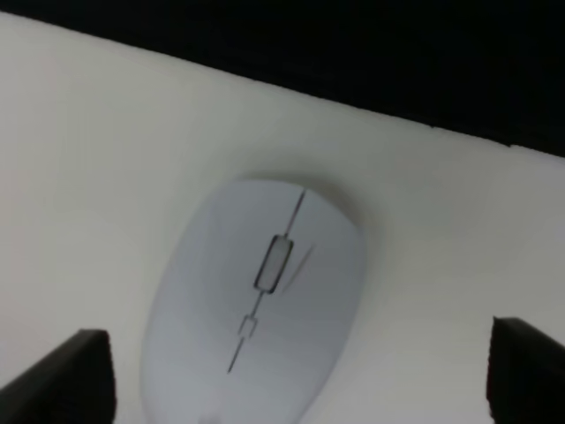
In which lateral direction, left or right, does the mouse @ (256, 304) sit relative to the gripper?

left

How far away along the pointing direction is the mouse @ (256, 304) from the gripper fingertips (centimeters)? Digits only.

6.5

